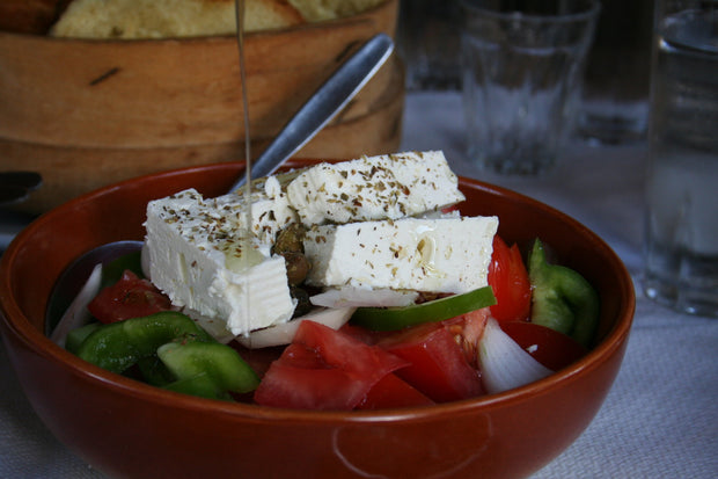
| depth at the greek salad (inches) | 16.4 |
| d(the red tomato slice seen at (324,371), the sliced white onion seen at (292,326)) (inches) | 1.2 |
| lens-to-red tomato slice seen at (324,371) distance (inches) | 14.9 |
